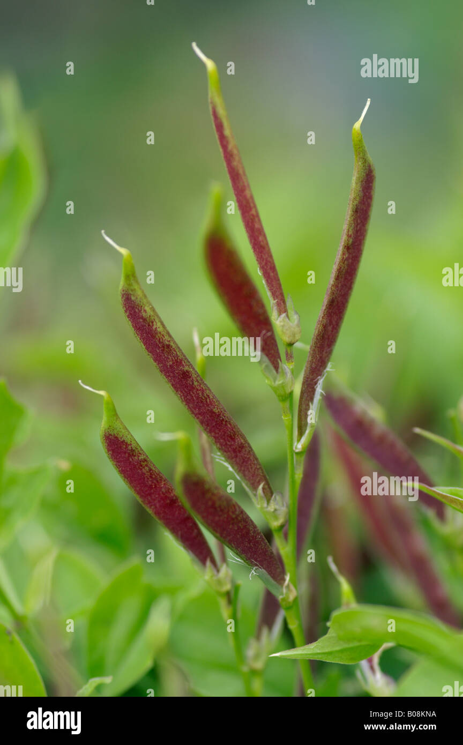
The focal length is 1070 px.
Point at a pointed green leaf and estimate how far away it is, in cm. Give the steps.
Location: (332, 650)
Opposite edges: (270, 655), (378, 649)
Apparent span = sqrt((378 - 270)^2 + (655 - 649)^2) = 108 px
True span ≈ 1.7 cm
Depth = focal length * true span / apparent span = 1070 * 1.7 / 108 = 16.8 cm
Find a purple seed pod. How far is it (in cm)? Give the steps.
Location: (340, 274)
Opposite edges: (298, 438), (369, 101)
Apparent span = sqrt((369 - 298)^2 + (438 - 101)^2) = 344 px
True span ≈ 5.6 cm
Depth = focal length * true span / apparent span = 1070 * 5.6 / 344 = 17.4 cm
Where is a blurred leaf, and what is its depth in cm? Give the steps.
Location: (126, 630)
Opposite edges: (114, 695), (137, 563)
Apparent span = sqrt((137 - 114)^2 + (695 - 563)^2) = 134 px
True span ≈ 2.6 cm
Depth = focal length * true span / apparent span = 1070 * 2.6 / 134 = 20.8 cm
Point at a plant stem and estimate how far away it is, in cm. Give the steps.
Location: (292, 544)
Opposite edges: (290, 394), (305, 689)
Apparent span = sqrt((305 - 290)^2 + (689 - 394)^2) = 295 px
True span ≈ 4.8 cm
Depth = focal length * true span / apparent span = 1070 * 4.8 / 295 = 17.4 cm
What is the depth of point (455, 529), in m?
0.205
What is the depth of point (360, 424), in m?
0.202
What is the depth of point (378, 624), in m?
0.161
